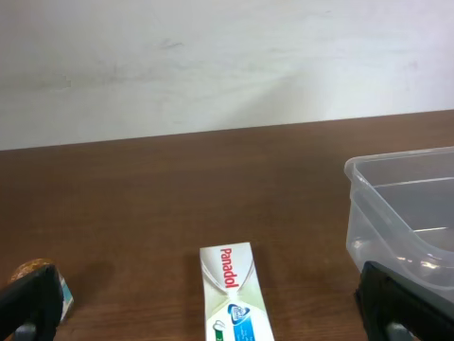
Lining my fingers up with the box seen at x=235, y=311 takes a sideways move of 0.019 m to the right.
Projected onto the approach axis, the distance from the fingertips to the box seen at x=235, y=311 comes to 0.096 m.
